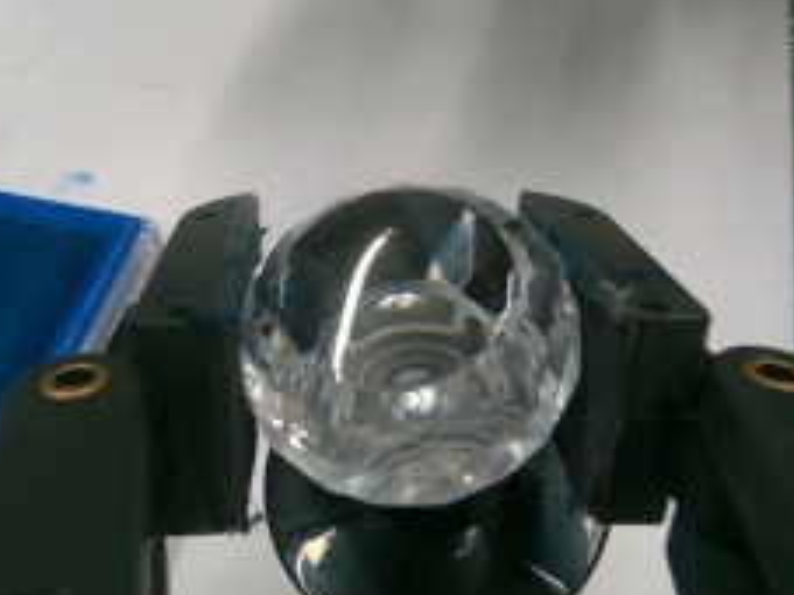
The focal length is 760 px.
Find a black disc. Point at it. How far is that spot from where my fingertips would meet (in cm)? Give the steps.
Where the fingertips would meet: pixel (384, 276), depth ≈ 10.8 cm
Black disc: pixel (438, 579), depth ≈ 9.7 cm
Forward = object depth - fingertip depth = 9.7 - 10.8 = -1.1 cm
Right of the fingertips ≈ 0.6 cm
Down from the fingertips ≈ 3.9 cm
Distance = √(forward² + right² + down²) = √((-1.1)² + 0.6² + 3.9²) = 4.1 cm
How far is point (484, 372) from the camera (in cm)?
8.4
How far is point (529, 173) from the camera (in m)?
0.242
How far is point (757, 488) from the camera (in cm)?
6.6
